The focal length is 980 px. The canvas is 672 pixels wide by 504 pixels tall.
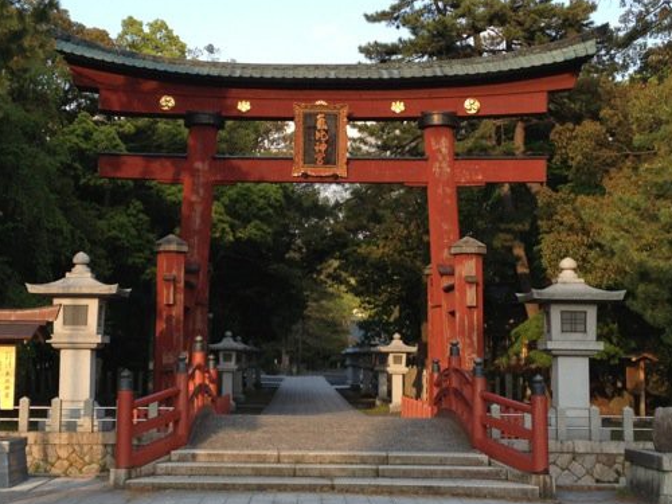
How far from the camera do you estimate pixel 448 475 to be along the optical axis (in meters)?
12.5

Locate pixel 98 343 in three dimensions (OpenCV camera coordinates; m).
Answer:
(-3.73, 1.43, 15.28)

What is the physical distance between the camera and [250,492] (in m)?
11.5

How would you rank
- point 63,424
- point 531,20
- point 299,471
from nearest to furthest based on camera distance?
point 299,471 < point 63,424 < point 531,20

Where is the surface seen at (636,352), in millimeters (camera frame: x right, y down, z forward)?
(7160, 2397, 23830)

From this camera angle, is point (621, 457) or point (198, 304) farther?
point (198, 304)

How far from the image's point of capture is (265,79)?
20030 millimetres

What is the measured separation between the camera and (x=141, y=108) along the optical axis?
20092mm

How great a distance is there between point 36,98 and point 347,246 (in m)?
13.9

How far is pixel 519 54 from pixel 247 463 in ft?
36.4

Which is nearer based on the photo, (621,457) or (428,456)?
(428,456)

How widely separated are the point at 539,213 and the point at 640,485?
15163 mm

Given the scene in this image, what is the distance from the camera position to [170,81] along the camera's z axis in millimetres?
19975

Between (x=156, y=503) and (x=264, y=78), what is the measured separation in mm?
11250

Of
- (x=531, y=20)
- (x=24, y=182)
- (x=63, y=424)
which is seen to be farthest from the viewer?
(x=531, y=20)

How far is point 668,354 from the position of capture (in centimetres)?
2328

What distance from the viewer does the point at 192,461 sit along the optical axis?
12.9 m

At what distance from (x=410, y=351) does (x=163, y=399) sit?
1416 cm

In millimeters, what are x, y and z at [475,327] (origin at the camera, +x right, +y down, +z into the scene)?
(2552, 1380, 18222)

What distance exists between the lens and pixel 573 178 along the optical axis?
26.7 meters

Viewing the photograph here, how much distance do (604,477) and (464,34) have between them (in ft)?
57.8

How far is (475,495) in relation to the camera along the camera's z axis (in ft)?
38.2

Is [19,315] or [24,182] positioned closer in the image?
[19,315]
